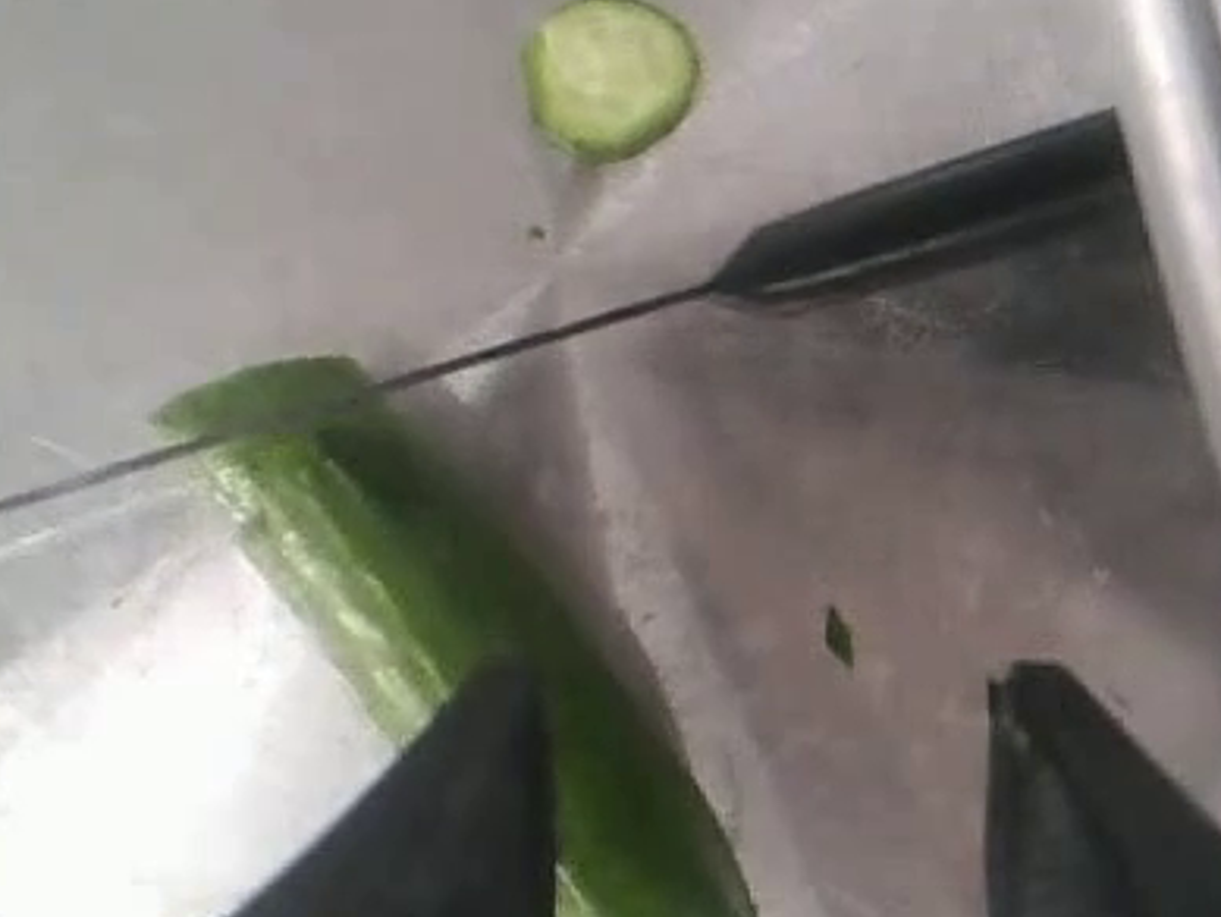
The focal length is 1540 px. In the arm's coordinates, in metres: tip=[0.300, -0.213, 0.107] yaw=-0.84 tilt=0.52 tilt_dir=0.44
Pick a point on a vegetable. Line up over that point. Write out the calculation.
Vegetable: at (503, 598)
Going straight down, the gripper lands at: (660, 695)
Gap right in the picture: about -0.021 m
Gap up in the picture: about 0.012 m
Picture right, in the arm's axes = (cos(yaw), sin(yaw)) = (cos(-0.84), sin(-0.84)) = (0.667, -0.745)
Picture up, in the arm's axes = (-sin(yaw), cos(yaw)) = (0.745, 0.667)
Move = gap right * picture right + gap up * picture up = -0.021 * (0.667, -0.745) + 0.012 * (0.745, 0.667) = (-0.005, 0.024) m
Target = tip + move = (0.300, -0.213) + (-0.005, 0.024) = (0.295, -0.189) m
Distance to move = sqrt((-0.005)^2 + 0.024^2) = 0.025 m
Lined up already (within 0.02 m)? 0.025 >= 0.02, so no
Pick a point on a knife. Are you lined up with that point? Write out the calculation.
Knife: at (924, 221)
Going straight down, the gripper lands at: (660, 695)
Gap right in the picture: about 0.035 m
Gap up in the picture: about 0.064 m
Picture right, in the arm's axes = (cos(yaw), sin(yaw)) = (cos(-0.84), sin(-0.84)) = (0.667, -0.745)
Picture up, in the arm's axes = (-sin(yaw), cos(yaw)) = (0.745, 0.667)
Move = gap right * picture right + gap up * picture up = 0.035 * (0.667, -0.745) + 0.064 * (0.745, 0.667) = (0.071, 0.017) m
Target = tip + move = (0.300, -0.213) + (0.071, 0.017) = (0.371, -0.196) m
Distance to move = sqrt(0.071^2 + 0.017^2) = 0.073 m
Lined up (within 0.02 m)? 0.073 >= 0.02, so no
